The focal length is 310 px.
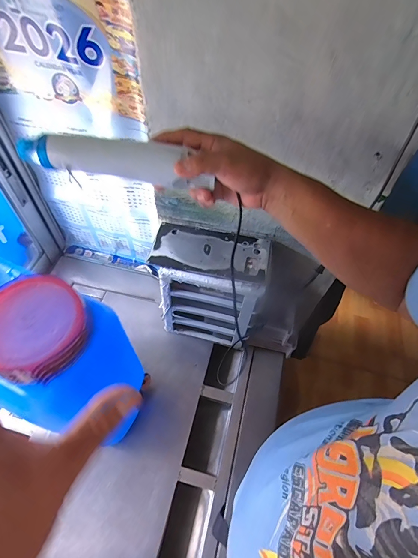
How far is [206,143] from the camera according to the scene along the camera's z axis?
0.349m

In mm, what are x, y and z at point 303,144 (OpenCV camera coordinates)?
(153, -217, 507)

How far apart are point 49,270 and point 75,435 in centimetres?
87.8

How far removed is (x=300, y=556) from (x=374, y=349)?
1437 millimetres

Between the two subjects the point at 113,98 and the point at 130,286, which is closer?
the point at 113,98

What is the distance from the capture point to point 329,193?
36.0 centimetres

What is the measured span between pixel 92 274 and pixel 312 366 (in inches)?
40.63

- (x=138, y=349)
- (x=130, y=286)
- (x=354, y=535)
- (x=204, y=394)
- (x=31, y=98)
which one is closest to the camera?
(x=354, y=535)

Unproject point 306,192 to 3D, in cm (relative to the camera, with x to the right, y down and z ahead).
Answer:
(10.8, -9.6, 34.9)

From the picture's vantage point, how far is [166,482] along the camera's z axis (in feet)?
2.097

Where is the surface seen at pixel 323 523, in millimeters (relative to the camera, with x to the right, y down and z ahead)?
(95, 201, 260)

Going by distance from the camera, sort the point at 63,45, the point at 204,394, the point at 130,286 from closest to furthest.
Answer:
the point at 63,45 → the point at 204,394 → the point at 130,286

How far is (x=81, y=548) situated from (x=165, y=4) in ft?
2.867

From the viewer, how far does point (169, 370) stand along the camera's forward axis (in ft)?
2.578

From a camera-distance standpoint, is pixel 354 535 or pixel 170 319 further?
pixel 170 319

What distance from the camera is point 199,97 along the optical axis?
0.480m

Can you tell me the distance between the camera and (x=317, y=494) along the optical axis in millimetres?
281

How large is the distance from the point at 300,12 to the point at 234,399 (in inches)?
27.58

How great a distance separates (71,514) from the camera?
2.026ft

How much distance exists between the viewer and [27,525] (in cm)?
15.1

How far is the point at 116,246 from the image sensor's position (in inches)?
36.58

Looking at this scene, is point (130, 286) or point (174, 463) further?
point (130, 286)

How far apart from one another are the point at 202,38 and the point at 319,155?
0.248 meters
